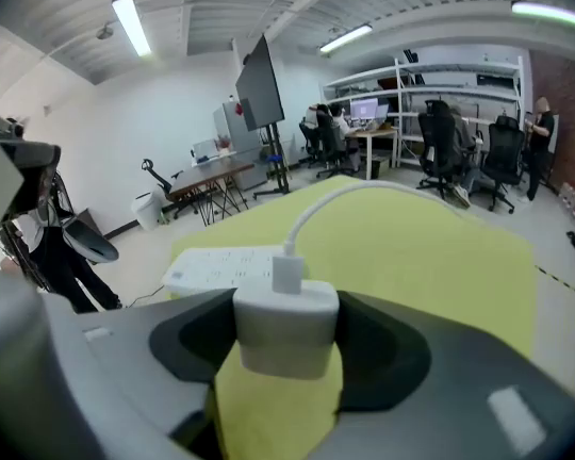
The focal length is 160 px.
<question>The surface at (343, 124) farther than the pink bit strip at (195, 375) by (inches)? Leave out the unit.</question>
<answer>not found</answer>
